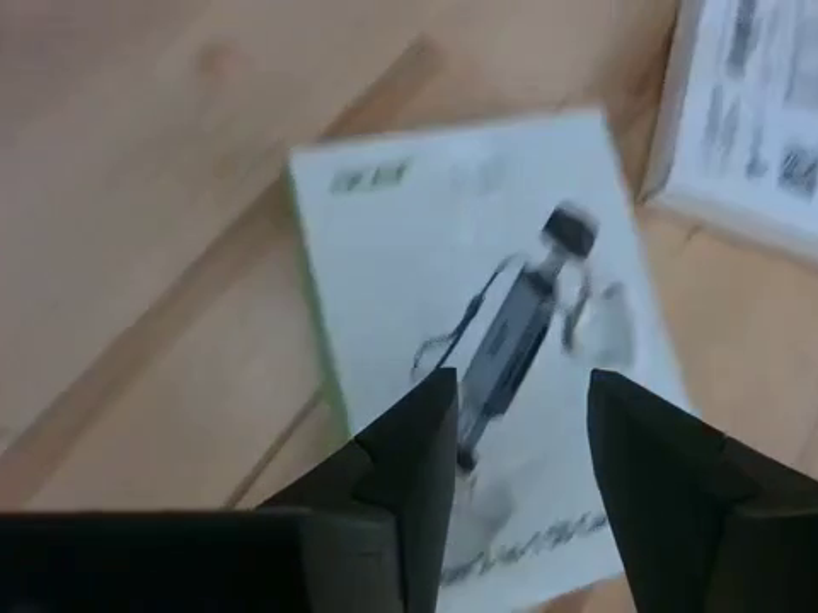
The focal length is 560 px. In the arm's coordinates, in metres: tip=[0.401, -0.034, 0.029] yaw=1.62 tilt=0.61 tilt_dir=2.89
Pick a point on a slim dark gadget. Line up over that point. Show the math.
Slim dark gadget: pixel (484, 341)
Spot straight below the gripper: (507, 402)
Error right in the picture ≈ -0.005 m
Error up in the picture ≈ 0.013 m
Picture right, in the arm's axes = (cos(yaw), sin(yaw)) = (cos(1.62), sin(1.62)) = (-0.049, 0.999)
Picture up, in the arm's axes = (-sin(yaw), cos(yaw)) = (-0.999, -0.049)
Move = error right · picture right + error up · picture up = -0.005 · (-0.049, 0.999) + 0.013 · (-0.999, -0.049) = (-0.013, -0.006) m
Goal = tip + move = (0.401, -0.034) + (-0.013, -0.006) = (0.388, -0.040) m
Distance to move = √((-0.013)² + (-0.006)²) = 0.014 m
Lined up before the move (within 0.02 m)? 0.014 < 0.02, so yes
